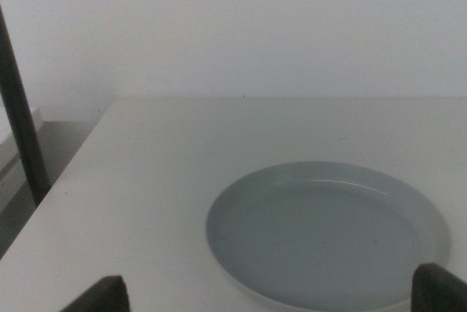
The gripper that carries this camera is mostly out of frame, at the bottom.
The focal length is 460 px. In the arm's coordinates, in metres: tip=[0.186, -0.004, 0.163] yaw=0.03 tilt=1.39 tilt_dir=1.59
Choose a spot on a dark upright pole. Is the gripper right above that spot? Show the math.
Dark upright pole: at (11, 97)
Going straight down, the gripper lands: below the picture
Gap right in the picture ≈ -0.209 m
Gap up in the picture ≈ 0.285 m
Picture right, in the arm's axes = (cos(yaw), sin(yaw)) = (cos(0.03), sin(0.03)) = (1.000, 0.030)
Picture up, in the arm's axes = (-sin(yaw), cos(yaw)) = (-0.030, 1.000)
Move = gap right × picture right + gap up × picture up = -0.209 × (1.000, 0.030) + 0.285 × (-0.030, 1.000) = (-0.218, 0.279) m
Target = tip + move = (0.186, -0.004) + (-0.218, 0.279) = (-0.032, 0.275) m
Distance to move = √((-0.218)² + 0.279²) = 0.354 m
Lined up (within 0.02 m)? 0.354 ≥ 0.02, so no
